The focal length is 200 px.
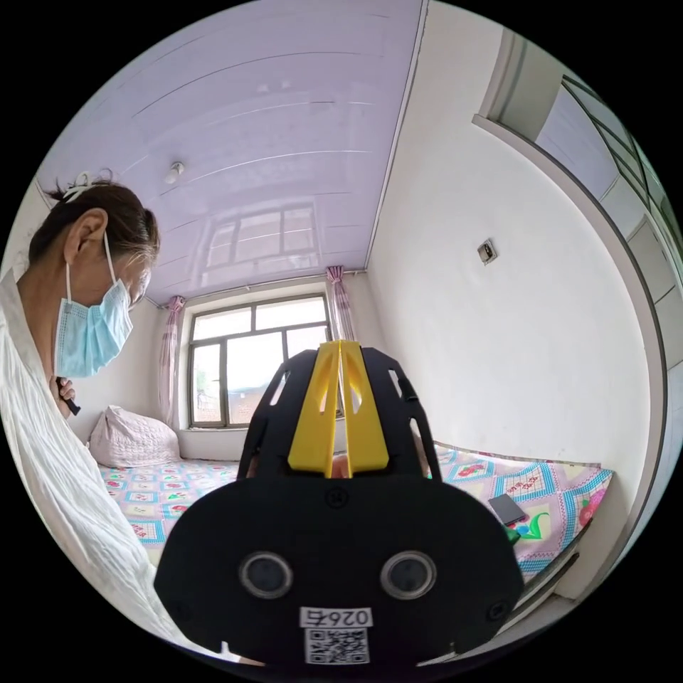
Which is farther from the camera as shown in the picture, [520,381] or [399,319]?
[399,319]

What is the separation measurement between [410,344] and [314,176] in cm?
182.2

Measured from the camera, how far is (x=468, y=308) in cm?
101.9

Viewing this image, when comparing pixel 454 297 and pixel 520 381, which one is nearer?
pixel 520 381

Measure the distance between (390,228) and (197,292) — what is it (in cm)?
284.4

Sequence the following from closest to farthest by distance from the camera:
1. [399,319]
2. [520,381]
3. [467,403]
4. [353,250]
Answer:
1. [520,381]
2. [467,403]
3. [399,319]
4. [353,250]

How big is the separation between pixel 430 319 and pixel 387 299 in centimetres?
86.2

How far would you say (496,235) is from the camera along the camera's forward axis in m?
0.697

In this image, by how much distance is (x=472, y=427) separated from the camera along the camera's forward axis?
106.1 cm

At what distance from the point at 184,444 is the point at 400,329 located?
306.7 cm

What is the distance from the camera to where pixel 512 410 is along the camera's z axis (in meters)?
0.748

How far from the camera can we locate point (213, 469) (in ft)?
5.104

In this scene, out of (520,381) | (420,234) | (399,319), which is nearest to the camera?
(520,381)

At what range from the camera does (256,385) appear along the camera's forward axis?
254.5cm

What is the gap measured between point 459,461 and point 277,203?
263.7 centimetres

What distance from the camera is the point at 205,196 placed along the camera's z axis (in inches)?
51.45

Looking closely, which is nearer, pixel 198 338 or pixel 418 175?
pixel 418 175

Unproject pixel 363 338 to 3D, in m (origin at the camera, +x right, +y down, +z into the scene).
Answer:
(0.264, -0.078, 2.566)

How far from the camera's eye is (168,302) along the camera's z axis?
2.495m

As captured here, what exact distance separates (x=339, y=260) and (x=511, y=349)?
242.1cm

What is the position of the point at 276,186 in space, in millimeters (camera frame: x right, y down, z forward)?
(-620, -1463, 1462)

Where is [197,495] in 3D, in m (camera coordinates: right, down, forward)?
(-0.976, 1.010, 0.895)

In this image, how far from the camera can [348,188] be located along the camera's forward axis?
1.633 m
